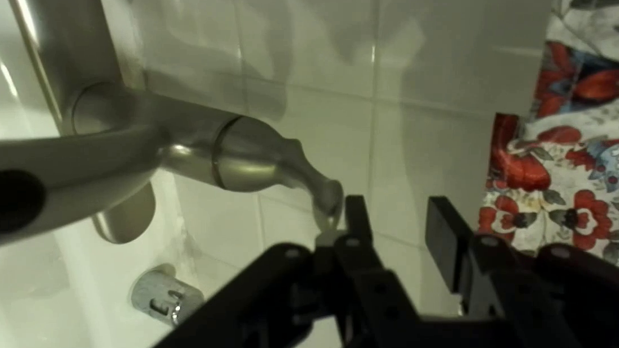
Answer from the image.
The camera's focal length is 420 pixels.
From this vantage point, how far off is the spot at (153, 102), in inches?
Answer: 11.8
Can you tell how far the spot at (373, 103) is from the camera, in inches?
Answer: 11.0
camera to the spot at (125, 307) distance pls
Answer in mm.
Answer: 433
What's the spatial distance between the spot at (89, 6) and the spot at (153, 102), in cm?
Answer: 9.9
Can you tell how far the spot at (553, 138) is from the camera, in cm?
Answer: 12.8
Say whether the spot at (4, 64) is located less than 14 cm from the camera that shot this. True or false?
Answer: False.
